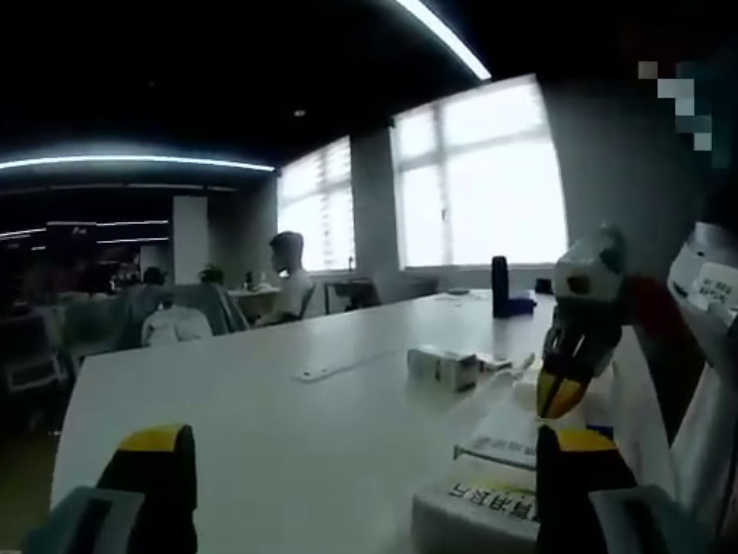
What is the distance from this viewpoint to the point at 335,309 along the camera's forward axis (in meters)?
3.87

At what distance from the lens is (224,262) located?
5963 millimetres

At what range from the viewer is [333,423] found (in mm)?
385

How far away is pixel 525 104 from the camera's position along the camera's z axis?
7.353ft

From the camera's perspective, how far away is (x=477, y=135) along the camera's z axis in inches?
103.41

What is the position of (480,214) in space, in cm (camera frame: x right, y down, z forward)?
(102.5, -58.7, 270.7)

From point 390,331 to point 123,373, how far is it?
0.79 metres

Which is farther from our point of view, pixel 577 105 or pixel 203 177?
pixel 203 177

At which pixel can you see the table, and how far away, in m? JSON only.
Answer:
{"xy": [275, 426], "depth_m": 0.376}

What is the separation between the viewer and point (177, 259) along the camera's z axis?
17.184 feet

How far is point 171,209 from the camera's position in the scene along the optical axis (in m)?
5.16

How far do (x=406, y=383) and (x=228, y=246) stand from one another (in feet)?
20.12

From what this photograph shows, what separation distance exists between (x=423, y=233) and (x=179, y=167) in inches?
165.89

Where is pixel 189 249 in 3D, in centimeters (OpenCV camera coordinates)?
(-356.4, -57.2, 540.6)

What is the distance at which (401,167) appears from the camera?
3283mm

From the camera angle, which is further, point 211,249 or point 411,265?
point 211,249

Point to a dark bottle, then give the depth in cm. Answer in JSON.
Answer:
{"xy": [499, 288], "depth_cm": 107.2}

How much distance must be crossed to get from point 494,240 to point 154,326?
2.62 meters

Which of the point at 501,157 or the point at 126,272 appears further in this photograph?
the point at 126,272
